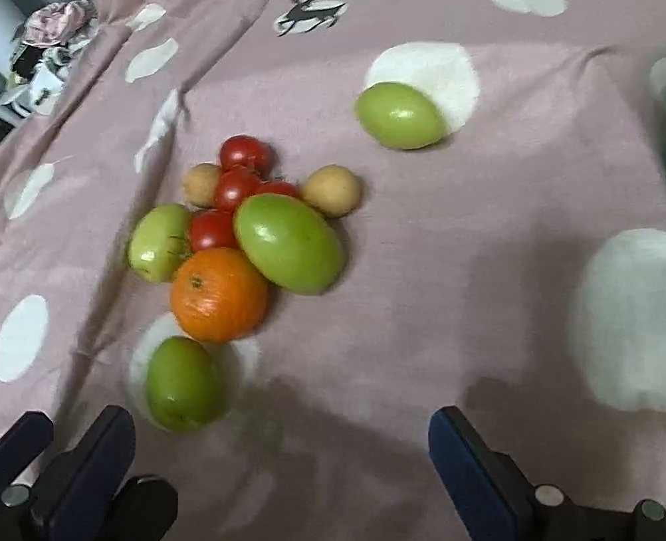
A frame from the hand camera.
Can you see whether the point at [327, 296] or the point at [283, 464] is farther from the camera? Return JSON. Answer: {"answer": "point at [327, 296]"}
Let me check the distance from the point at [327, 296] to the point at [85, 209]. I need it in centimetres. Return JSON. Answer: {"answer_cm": 21.4}
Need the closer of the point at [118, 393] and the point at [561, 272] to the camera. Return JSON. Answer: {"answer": "point at [561, 272]"}
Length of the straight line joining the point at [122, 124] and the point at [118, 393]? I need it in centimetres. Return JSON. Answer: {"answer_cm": 24.7}
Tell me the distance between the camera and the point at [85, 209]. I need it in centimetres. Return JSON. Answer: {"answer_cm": 26.7}
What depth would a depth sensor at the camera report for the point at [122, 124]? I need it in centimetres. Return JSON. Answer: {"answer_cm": 30.9}
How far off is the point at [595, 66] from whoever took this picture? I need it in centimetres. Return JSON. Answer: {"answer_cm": 16.8}
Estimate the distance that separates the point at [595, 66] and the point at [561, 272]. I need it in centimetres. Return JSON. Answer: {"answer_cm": 12.7}
